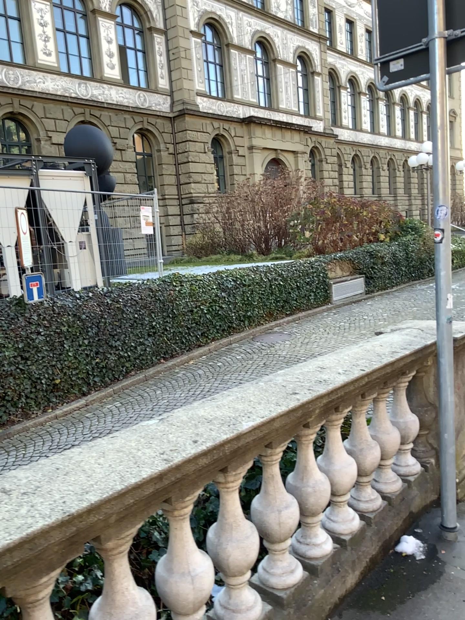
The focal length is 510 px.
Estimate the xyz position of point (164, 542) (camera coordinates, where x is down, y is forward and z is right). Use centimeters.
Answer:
(96, 205, -27)

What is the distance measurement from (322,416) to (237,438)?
71 centimetres

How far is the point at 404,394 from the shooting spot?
310 cm

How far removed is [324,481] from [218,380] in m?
0.72

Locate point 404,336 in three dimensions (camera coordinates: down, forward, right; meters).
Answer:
(0.19, 2.85, 0.96)

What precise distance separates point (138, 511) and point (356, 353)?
1.38 metres

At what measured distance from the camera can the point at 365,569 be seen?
2502mm

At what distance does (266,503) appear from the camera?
2023 mm

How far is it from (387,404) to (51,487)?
209 centimetres

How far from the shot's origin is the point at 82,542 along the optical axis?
4.39 ft

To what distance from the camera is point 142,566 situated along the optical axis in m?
1.80

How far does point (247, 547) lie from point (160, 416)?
2.04 feet

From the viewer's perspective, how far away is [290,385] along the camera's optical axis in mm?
2004

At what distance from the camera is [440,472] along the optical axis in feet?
9.07

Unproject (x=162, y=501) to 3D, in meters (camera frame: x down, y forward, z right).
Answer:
(0.62, 1.59, -0.22)

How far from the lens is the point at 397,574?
8.13 ft

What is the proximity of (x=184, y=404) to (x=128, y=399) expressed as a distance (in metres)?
0.23

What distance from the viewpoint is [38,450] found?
1.43m
